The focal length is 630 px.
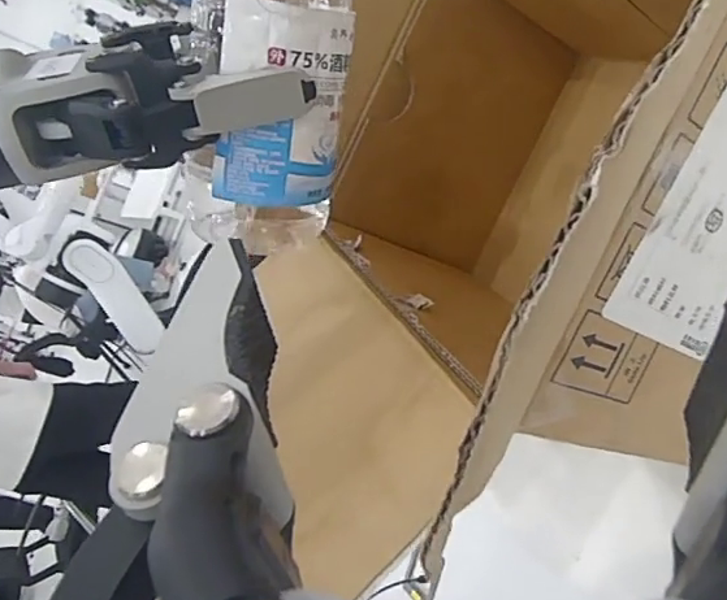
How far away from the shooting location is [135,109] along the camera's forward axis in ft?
0.824

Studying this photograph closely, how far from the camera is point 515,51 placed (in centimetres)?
42.9

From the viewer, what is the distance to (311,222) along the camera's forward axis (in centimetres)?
30.4

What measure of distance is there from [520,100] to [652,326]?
0.903ft

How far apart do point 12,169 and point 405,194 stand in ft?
0.794

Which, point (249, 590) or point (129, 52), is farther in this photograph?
point (129, 52)

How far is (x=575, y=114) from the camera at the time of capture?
1.449ft

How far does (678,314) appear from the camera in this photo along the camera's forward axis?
0.739 ft

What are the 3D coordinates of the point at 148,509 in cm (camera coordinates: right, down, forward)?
(-2.7, 2.7, 9.0)

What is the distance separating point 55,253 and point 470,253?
2154 mm

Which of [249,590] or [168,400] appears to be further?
[168,400]

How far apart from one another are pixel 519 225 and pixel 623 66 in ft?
0.465

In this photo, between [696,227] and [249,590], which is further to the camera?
[696,227]

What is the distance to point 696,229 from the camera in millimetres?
211

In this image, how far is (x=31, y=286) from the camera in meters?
2.394

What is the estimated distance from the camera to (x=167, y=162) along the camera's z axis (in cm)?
27.4

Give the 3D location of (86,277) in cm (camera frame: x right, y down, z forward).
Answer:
(-93.9, -8.5, 234.5)

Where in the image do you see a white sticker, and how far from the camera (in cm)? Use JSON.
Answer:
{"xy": [721, 196], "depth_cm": 20.9}
